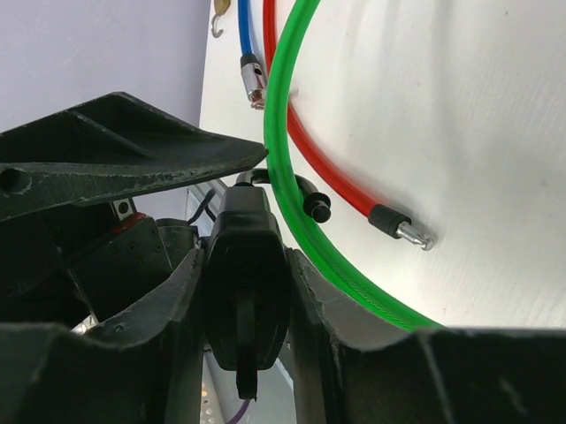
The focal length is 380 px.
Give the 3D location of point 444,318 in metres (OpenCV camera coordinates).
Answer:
(0.100, 0.067, 0.247)

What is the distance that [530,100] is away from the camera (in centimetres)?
20.0

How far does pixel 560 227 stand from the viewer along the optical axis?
190mm

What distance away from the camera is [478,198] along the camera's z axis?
0.22m

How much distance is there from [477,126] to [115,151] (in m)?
0.19

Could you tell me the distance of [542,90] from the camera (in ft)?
0.64

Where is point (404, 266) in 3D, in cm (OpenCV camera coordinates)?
(8.4, 3.8, 27.4)

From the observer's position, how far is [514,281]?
0.687 feet

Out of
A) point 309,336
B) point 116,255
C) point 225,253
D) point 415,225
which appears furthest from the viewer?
point 415,225

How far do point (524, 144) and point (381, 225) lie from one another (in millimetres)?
98

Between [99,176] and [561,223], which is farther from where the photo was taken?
[561,223]

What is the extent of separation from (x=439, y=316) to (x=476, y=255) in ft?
0.16

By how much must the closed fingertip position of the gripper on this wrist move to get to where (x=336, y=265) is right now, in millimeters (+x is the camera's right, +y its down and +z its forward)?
(38, 7, 28)

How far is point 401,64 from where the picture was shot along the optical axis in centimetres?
27.0

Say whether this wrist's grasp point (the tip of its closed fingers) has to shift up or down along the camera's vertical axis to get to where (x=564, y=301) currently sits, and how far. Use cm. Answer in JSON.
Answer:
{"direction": "down", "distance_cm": 2.5}

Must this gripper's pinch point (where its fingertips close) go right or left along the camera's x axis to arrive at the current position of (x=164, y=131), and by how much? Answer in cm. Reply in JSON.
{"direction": "left", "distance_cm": 3.6}

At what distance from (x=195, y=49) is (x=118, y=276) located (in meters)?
0.57

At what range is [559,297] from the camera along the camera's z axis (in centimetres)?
19.1

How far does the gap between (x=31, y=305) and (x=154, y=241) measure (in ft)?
0.21

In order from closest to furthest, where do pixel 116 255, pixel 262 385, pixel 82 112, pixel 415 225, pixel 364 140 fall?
pixel 82 112 < pixel 116 255 < pixel 415 225 < pixel 364 140 < pixel 262 385

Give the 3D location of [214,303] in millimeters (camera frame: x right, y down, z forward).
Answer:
(-22, 29, 120)

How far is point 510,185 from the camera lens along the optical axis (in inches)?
8.22

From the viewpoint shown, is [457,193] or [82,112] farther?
[457,193]

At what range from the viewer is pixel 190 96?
2.229 ft

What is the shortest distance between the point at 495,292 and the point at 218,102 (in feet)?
1.55

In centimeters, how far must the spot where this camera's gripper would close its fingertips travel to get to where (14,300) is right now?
10.6

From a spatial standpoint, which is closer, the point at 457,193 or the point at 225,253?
the point at 225,253
